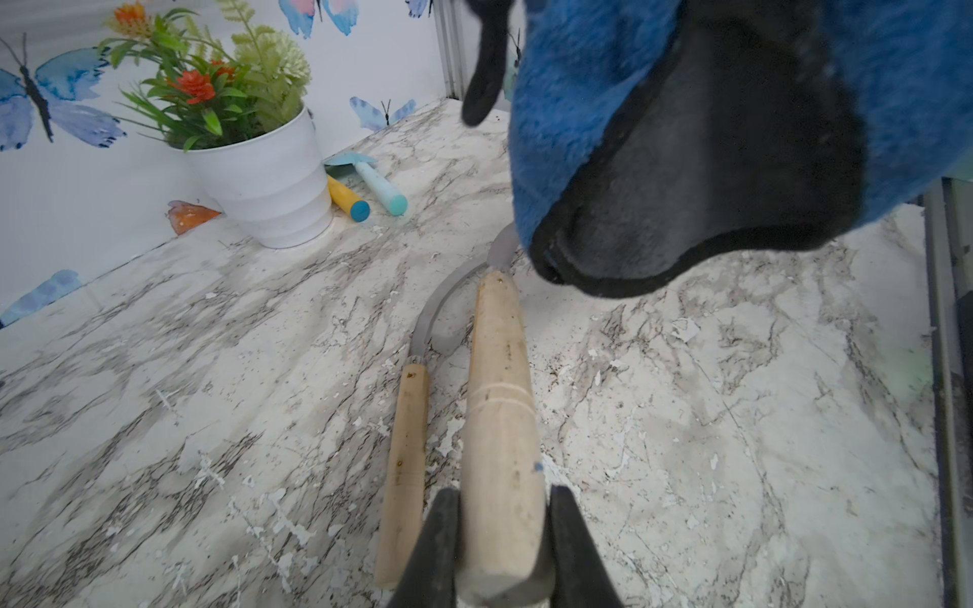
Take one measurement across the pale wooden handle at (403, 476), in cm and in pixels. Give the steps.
Actual size: about 2.2 cm
Endpoints: (387, 474), (424, 479)
Size in pixels = sqrt((424 - 387)^2 + (479 - 474)^2) = 37 px
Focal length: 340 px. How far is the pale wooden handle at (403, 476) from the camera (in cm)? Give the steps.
Distance from the camera = focal length * actual size / size in pixels = 340 * 2.2 / 37 = 20.2 cm
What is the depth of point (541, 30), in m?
0.09
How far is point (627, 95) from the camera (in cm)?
8.7
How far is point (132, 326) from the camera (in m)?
0.33
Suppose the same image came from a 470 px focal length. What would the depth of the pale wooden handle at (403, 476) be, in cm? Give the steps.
Distance from the camera = focal length * actual size / size in pixels = 470 * 2.2 / 37 = 27.9 cm
